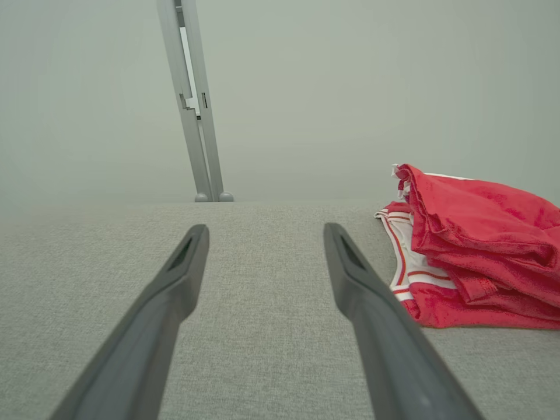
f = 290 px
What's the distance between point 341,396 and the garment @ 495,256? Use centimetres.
Around 16.2 cm, point to point.

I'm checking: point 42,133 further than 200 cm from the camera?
no

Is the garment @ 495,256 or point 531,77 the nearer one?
Looks like the garment @ 495,256.

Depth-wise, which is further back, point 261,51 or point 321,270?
point 261,51

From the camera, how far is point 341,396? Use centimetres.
19.9 cm.

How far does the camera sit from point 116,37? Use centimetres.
About 61.0 cm from the camera.

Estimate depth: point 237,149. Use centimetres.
Point 237,149 sits about 73.4 cm away.

